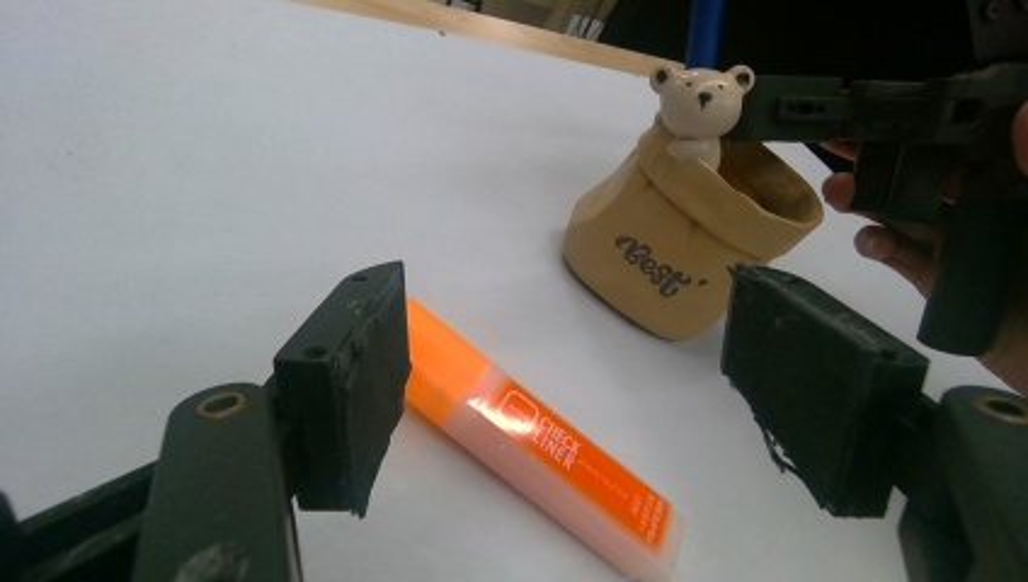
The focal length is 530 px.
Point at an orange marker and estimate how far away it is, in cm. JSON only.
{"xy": [602, 503], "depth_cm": 15.4}
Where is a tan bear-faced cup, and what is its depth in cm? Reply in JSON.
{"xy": [701, 207], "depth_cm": 19.5}
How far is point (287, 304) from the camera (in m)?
0.173
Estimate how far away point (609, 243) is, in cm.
22.2
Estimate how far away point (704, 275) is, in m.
0.209
